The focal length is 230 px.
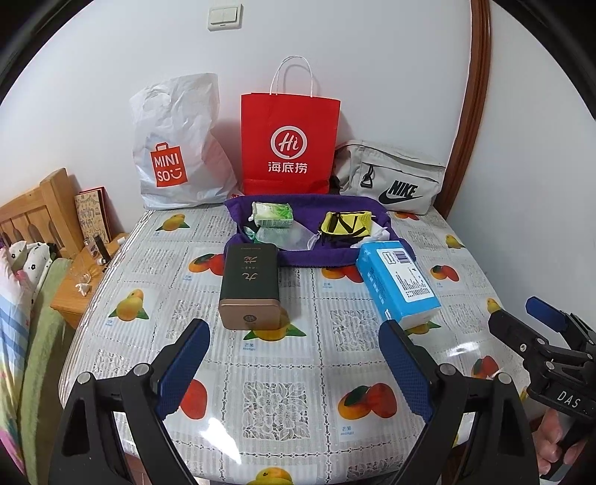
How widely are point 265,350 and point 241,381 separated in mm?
57

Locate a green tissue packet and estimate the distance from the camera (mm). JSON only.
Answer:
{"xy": [272, 215], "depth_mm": 415}

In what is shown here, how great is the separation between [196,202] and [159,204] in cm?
11.0

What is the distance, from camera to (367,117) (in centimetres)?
56.0

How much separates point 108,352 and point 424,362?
0.386 m

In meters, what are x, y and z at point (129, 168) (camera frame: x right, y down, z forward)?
(-0.545, -0.301, 0.568)

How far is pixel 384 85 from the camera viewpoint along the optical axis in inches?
19.17

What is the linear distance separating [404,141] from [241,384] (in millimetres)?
775

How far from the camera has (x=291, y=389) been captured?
256mm

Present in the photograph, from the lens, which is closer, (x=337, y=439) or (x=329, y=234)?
(x=337, y=439)

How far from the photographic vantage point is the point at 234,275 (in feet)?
1.005

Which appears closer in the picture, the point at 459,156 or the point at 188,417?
the point at 188,417

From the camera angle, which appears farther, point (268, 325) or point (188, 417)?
point (268, 325)

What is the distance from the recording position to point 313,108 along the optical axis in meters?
0.436

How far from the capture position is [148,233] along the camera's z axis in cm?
45.0

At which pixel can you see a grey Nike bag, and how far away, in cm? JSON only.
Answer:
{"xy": [391, 177], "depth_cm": 54.2}

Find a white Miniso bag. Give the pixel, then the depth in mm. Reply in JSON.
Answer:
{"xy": [175, 149], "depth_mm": 394}

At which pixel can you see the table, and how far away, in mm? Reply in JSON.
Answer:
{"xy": [279, 403], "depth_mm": 240}

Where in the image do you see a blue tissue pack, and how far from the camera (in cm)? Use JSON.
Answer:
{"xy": [396, 281], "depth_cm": 32.9}

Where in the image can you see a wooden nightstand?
[68,297]

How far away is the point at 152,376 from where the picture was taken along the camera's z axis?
63 mm

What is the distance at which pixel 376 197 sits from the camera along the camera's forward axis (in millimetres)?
575

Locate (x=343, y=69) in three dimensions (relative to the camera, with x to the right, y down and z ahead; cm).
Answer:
(13.6, -51.9, 45.7)
